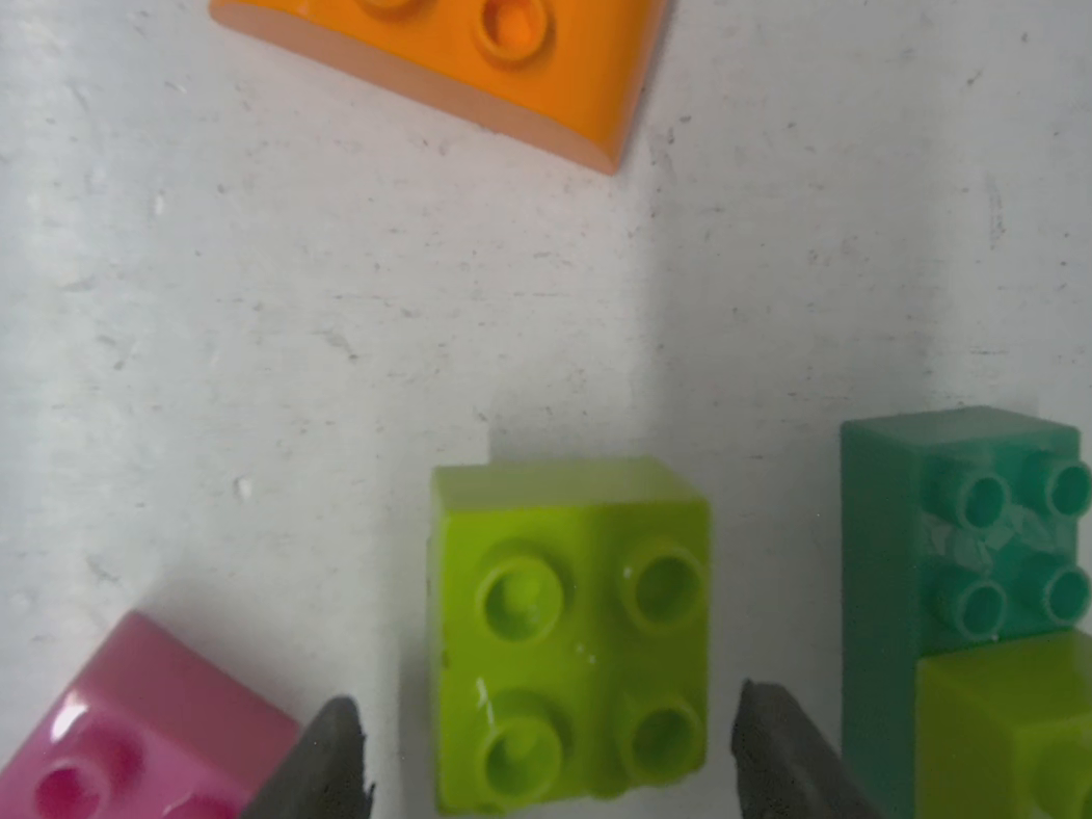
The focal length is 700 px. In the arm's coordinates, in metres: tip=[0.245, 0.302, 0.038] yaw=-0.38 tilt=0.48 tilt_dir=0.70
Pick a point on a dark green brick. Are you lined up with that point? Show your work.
Dark green brick: pixel (974, 528)
Spot straight below the gripper: (523, 719)
Offset right in the picture ≈ 0.073 m
Offset up in the picture ≈ 0.020 m
Picture right, in the arm's axes = (cos(yaw), sin(yaw)) = (cos(-0.38), sin(-0.38)) = (0.929, -0.371)
Picture up, in the arm's axes = (-sin(yaw), cos(yaw)) = (0.371, 0.929)
Move = offset right * picture right + offset up * picture up = 0.073 * (0.929, -0.371) + 0.020 * (0.371, 0.929) = (0.075, -0.009) m
New position = tip + move = (0.245, 0.302) + (0.075, -0.009) = (0.320, 0.293) m
Length of the move = sqrt(0.075^2 + (-0.009)^2) = 0.076 m
Lined up (within 0.02 m)? 0.076 >= 0.02, so no
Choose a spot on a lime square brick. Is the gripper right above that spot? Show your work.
Lime square brick: pixel (574, 622)
Spot straight below the gripper: (523, 719)
Offset right in the picture ≈ 0.004 m
Offset up in the picture ≈ 0.017 m
Picture right, in the arm's axes = (cos(yaw), sin(yaw)) = (cos(-0.38), sin(-0.38)) = (0.929, -0.371)
Picture up, in the arm's axes = (-sin(yaw), cos(yaw)) = (0.371, 0.929)
Move = offset right * picture right + offset up * picture up = 0.004 * (0.929, -0.371) + 0.017 * (0.371, 0.929) = (0.010, 0.014) m
New position = tip + move = (0.245, 0.302) + (0.010, 0.014) = (0.255, 0.316) m
Length of the move = sqrt(0.010^2 + 0.014^2) = 0.017 m
Lined up (within 0.02 m)? 0.017 < 0.02, so yes
